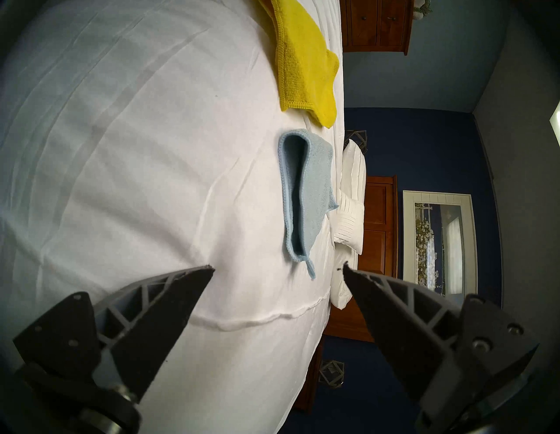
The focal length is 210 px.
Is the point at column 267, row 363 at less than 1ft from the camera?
Yes.

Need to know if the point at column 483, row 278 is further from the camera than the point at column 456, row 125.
No.

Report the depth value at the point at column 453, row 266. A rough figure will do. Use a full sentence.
The camera is separated from the point at column 453, row 266 by 6ft.

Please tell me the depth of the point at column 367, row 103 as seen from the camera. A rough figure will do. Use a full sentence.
From the viewpoint of this photo, the point at column 367, row 103 is 8ft away.

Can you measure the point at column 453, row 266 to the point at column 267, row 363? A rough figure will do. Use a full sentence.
The Euclidean distance from the point at column 453, row 266 to the point at column 267, row 363 measures 8ft.

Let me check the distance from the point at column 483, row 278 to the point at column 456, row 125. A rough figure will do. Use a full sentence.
The straight-line distance between the point at column 483, row 278 and the point at column 456, row 125 is 6ft.

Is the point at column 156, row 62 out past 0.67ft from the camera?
No.

